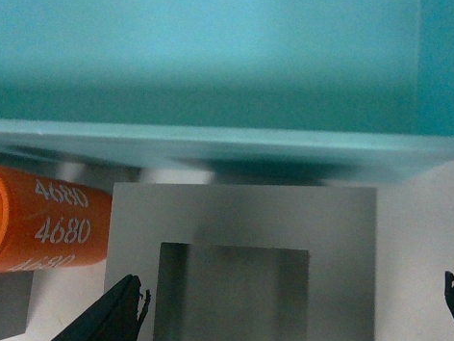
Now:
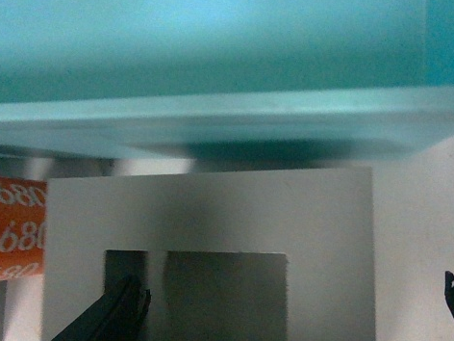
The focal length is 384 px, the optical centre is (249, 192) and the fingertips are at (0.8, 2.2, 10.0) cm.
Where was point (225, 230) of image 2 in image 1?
[261, 230]
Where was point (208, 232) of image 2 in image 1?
[247, 231]
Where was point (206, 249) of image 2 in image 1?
[245, 245]
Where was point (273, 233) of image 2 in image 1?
[299, 234]
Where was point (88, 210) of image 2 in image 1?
[146, 209]
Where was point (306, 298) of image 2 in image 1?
[323, 284]
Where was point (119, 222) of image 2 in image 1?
[173, 220]
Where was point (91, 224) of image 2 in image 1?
[149, 221]
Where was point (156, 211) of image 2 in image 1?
[204, 213]
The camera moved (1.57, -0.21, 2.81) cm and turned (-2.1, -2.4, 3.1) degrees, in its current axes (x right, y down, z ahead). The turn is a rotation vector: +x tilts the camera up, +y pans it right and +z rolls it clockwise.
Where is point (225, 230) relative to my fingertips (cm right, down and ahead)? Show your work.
Same point in image 1: (261, 230)
Lens distortion: small
With the camera's turn undone = (261, 230) rotated by (2.1, 2.4, -3.1) degrees = (279, 215)
Disparity in x = 279 − 225 = 54 px
Pixels from centre = 279 − 249 = 30 px
Depth = (focal length × move right − pixels from centre × move ahead) / disparity = (384 × 1.57 − 30 × 2.81) / 54 = (602.88 − 84.3) / 54 = 518.58 / 54 = 9.6 cm
Right of the camera = (x − centre x) × depth / focal length = (225 − 249) × 9.6 / 384 = -0.6 cm
Down from the camera = (y − centre y) × depth / focal length = (230 − 192) × 9.6 / 384 = 1.0 cm
From the fingertips = (right, down, depth) − fingertips = (-0.6, 1.0, 9.6) − (0.8, 2.2, 10.0) = (-1.4, -1.2, -0.4) cm
If I closed now, would that point be between the fingertips? maybe
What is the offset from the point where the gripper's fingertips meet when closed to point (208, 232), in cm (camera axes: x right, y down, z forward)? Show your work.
Same point in image 1: (247, 231)
Lens distortion: small
With the camera's turn undone = (247, 231) rotated by (2.1, 2.4, -3.1) degrees = (265, 216)
Disparity in x = 265 − 208 = 57 px
Pixels from centre = 265 − 249 = 16 px
Depth = (focal length × move right − pixels from centre × move ahead) / disparity = (384 × 1.57 − 16 × 2.81) / 57 = (602.88 − 44.96) / 57 = 557.92 / 57 = 9.8 cm
Right of the camera = (x − centre x) × depth / focal length = (208 − 249) × 9.8 / 384 = -1.0 cm
Down from the camera = (y − centre y) × depth / focal length = (232 − 192) × 9.8 / 384 = 1.0 cm
From the fingertips = (right, down, depth) − fingertips = (-1.0, 1.0, 9.8) − (0.8, 2.2, 10.0) = (-1.8, -1.2, -0.2) cm
If I closed now, would that point be between the fingertips? maybe
